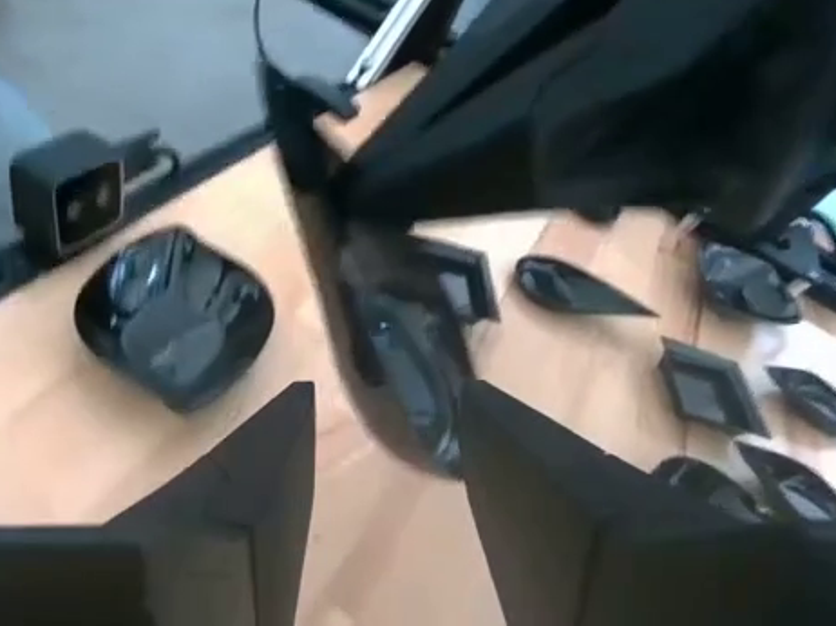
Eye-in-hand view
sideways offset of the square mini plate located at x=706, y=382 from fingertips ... right: 23 cm
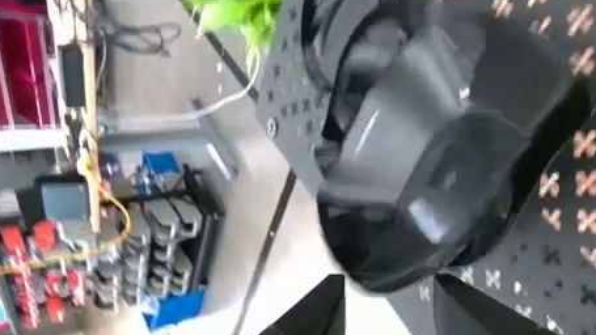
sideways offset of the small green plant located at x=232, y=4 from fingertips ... left: 8 cm
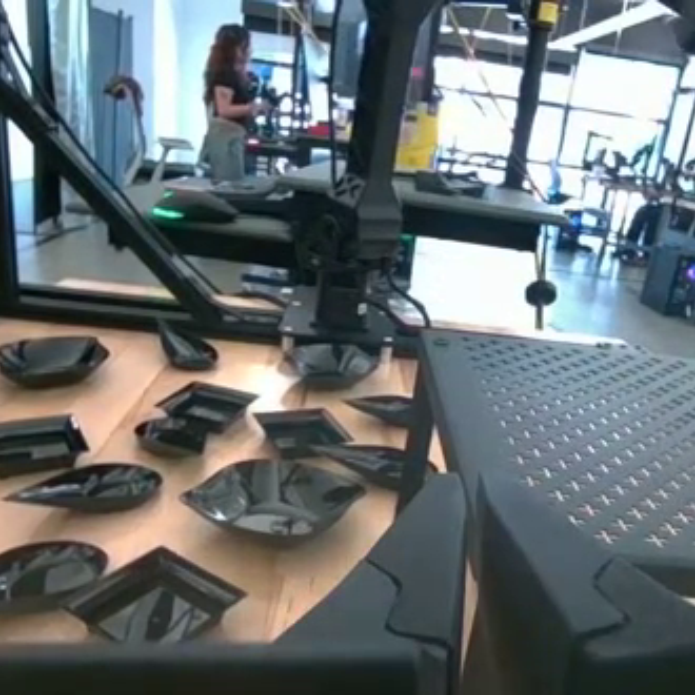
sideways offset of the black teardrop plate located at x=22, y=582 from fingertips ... left: 20 cm
